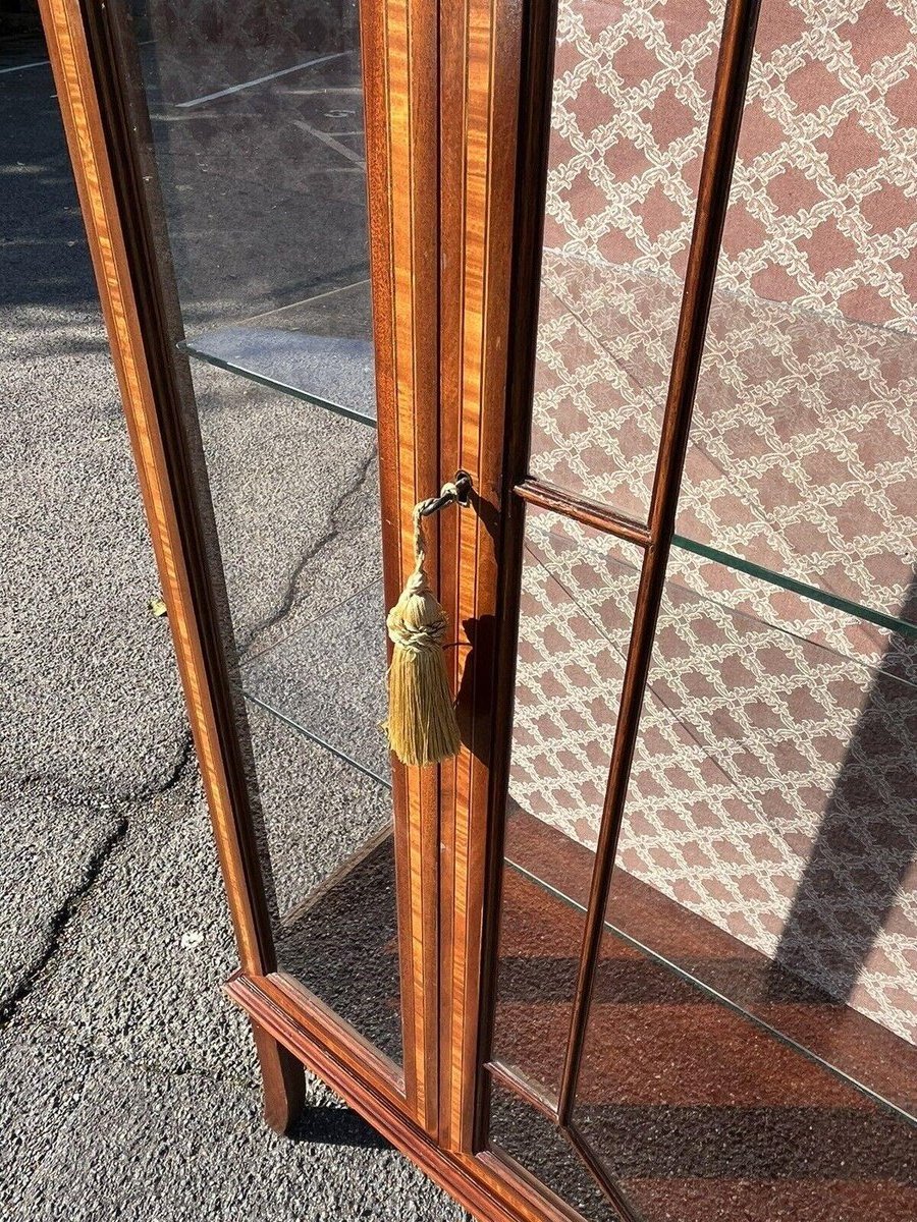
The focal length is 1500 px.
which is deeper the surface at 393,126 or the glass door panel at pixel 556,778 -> The more distant is the glass door panel at pixel 556,778.
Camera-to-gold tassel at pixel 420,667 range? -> Roughly 77.8 centimetres from the viewpoint.
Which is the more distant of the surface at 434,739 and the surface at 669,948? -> Looks like the surface at 669,948.
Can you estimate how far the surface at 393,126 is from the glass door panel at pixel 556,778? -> Somewhere around 44.8 centimetres.
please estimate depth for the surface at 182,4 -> Maybe 78.9 centimetres.
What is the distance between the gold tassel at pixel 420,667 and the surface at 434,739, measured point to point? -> I get 4.5 centimetres.
